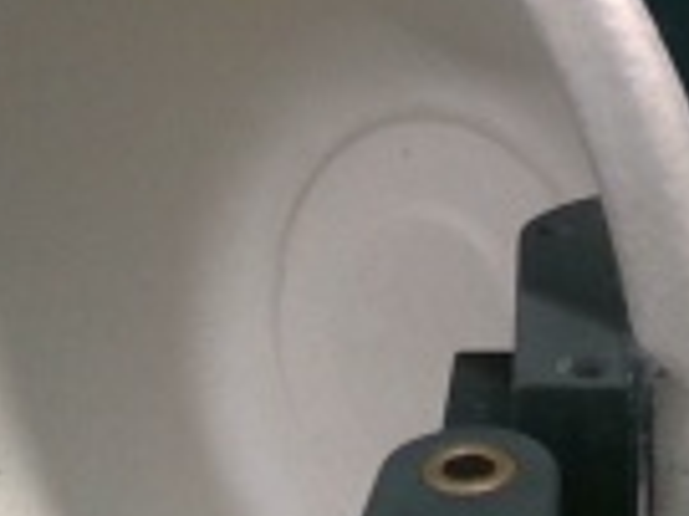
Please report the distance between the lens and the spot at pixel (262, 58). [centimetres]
18.6 centimetres.

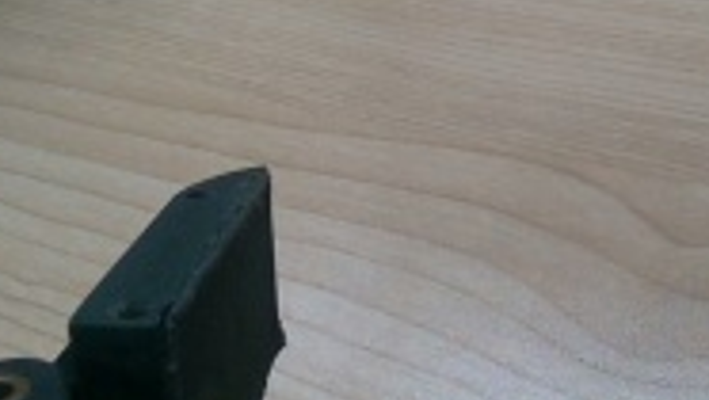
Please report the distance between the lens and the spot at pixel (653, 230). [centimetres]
15.7 centimetres.

